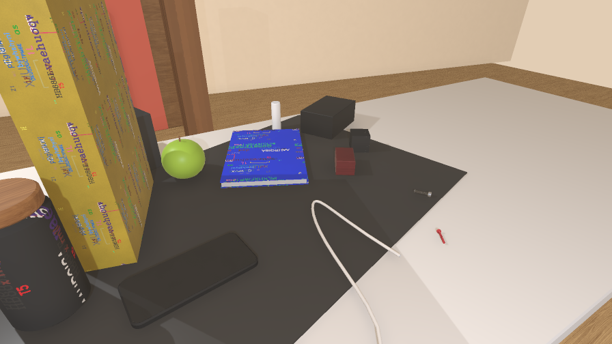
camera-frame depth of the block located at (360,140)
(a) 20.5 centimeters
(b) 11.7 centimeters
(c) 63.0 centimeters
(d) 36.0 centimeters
c
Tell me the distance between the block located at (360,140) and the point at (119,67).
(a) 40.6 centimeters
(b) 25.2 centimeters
a
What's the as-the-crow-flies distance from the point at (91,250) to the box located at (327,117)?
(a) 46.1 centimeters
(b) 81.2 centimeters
a
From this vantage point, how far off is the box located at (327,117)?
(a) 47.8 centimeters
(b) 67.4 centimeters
b
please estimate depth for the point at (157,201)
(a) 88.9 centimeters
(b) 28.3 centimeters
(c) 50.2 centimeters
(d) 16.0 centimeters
c
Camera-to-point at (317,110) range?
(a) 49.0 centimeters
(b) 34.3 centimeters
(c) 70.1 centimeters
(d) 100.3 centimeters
c
